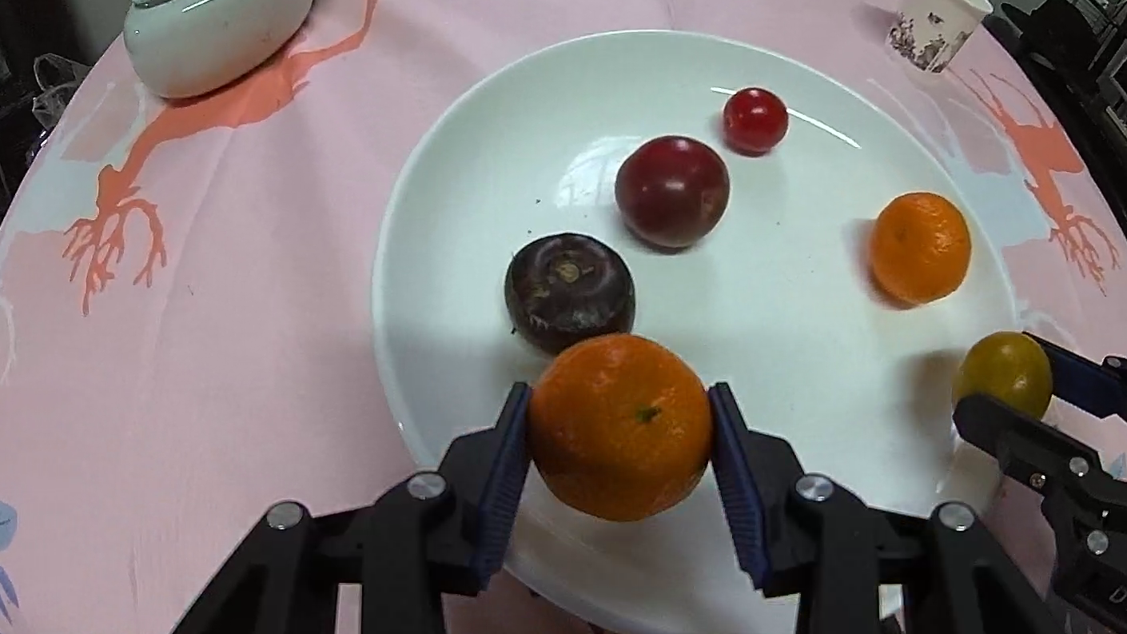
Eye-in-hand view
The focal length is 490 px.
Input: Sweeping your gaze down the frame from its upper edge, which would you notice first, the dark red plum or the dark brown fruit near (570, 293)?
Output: the dark red plum
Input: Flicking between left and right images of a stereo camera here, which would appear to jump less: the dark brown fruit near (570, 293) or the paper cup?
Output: the paper cup
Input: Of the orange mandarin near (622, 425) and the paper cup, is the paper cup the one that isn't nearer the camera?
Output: yes
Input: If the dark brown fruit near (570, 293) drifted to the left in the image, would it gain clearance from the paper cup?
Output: yes
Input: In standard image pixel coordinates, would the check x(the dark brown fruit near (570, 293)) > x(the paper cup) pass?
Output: no
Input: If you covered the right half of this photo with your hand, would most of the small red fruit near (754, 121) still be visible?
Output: no
